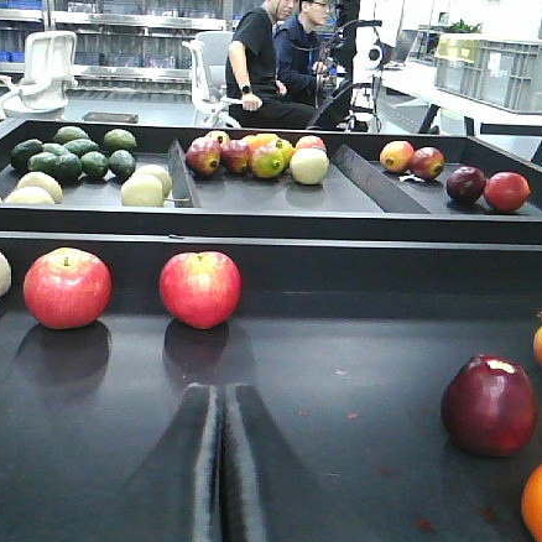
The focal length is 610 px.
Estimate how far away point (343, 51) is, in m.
2.392
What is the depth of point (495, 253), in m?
0.840
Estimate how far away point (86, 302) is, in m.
0.698
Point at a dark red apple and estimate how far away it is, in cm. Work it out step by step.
Position in the image: (488, 407)
Opposite edges: (480, 454), (500, 356)
Apparent span = √((500 - 480)² + (454 - 356)²) = 100 px
Real span ≈ 8.6 cm
Depth = focal length · real span / apparent span = 610 · 8.6 / 100 = 52.5 cm
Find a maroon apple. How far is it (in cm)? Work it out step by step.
Position in the image: (507, 191)
Opposite edges: (492, 176), (521, 205)
Apparent span = √((521 - 492)² + (205 - 176)²) = 41 px
Real span ≈ 8.0 cm
Depth = focal length · real span / apparent span = 610 · 8.0 / 41 = 119.0 cm
